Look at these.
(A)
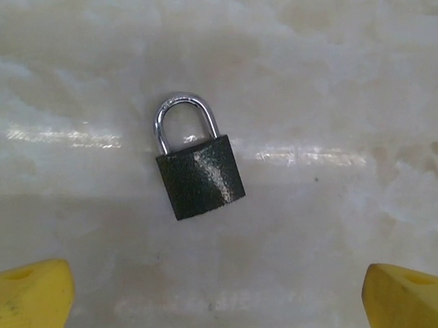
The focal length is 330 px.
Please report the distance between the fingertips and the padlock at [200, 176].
About 5.0 cm.
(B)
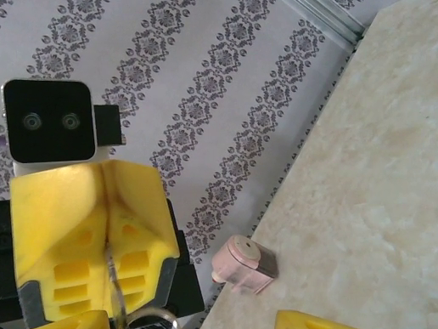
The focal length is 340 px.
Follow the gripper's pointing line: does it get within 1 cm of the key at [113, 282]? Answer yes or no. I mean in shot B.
No.
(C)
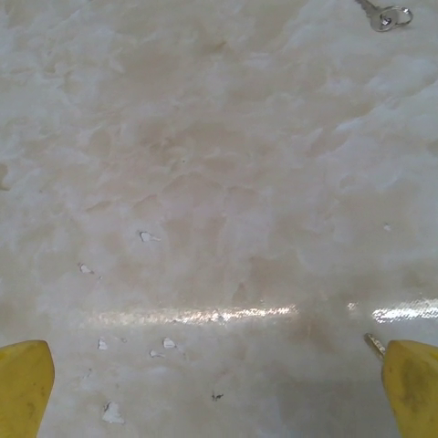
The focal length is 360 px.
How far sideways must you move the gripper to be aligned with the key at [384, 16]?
Right: 11.5 cm.
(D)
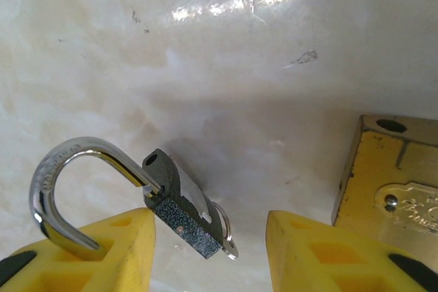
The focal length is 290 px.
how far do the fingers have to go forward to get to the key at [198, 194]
About 1.4 cm.
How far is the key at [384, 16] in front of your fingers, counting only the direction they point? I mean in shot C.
About 20.9 cm.
